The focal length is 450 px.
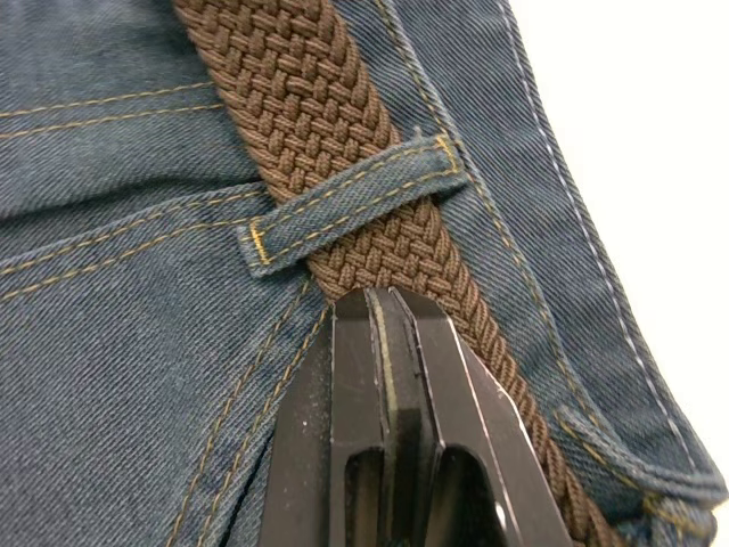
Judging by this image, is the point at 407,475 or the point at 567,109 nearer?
the point at 407,475

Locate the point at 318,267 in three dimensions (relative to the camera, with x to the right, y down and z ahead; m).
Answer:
(-0.009, -0.001, 0.094)

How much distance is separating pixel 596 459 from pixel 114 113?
0.122 metres

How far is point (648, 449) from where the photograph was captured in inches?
3.39

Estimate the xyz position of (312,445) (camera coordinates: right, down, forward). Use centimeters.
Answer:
(-0.6, 2.2, 5.7)

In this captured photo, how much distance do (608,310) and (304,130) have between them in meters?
0.074

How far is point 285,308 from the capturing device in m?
0.096

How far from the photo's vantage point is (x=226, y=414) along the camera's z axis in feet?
0.294

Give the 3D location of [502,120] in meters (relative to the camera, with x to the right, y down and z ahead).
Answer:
(0.035, -0.038, 0.110)

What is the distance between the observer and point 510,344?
9.3 cm

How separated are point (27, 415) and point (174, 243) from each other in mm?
44

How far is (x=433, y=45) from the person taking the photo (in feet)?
0.343

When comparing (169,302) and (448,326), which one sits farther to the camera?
(169,302)

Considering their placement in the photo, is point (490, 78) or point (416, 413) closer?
point (416, 413)

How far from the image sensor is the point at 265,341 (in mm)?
94

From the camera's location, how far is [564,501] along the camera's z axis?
8.1cm

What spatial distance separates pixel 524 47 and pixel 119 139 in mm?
101

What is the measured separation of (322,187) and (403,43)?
0.039 metres

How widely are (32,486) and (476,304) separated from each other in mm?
93

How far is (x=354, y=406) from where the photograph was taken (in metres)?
0.060

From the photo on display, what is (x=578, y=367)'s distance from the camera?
9.2 cm
